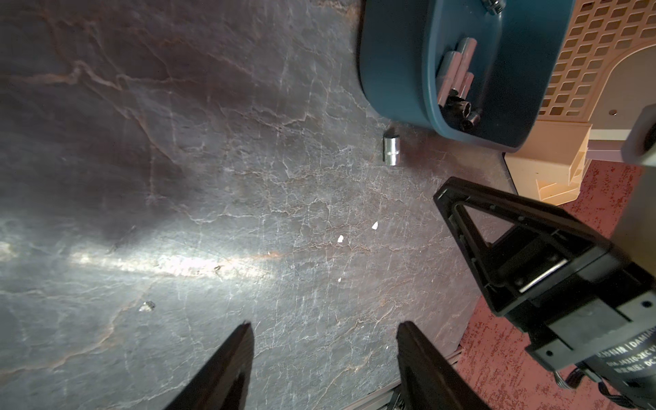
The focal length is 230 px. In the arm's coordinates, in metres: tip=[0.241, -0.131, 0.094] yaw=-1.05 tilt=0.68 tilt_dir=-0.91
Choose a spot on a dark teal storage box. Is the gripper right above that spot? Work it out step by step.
Dark teal storage box: at (411, 31)
Spot straight below the gripper: (247, 245)
Offset right in the picture ≈ 0.086 m
Offset up in the picture ≈ 0.117 m
Picture right, in the arm's axes = (cos(yaw), sin(yaw)) = (cos(-1.05), sin(-1.05)) = (0.498, -0.867)
Picture up, in the arm's axes = (-sin(yaw), cos(yaw)) = (0.867, 0.498)
Move = offset right * picture right + offset up * picture up = 0.086 * (0.498, -0.867) + 0.117 * (0.867, 0.498) = (0.144, -0.016) m
Goal = tip + move = (0.241, -0.131) + (0.144, -0.016) = (0.385, -0.147) m
Length of the move = sqrt(0.144^2 + (-0.016)^2) = 0.145 m
Lined up (within 0.02 m)? 0.145 >= 0.02, so no
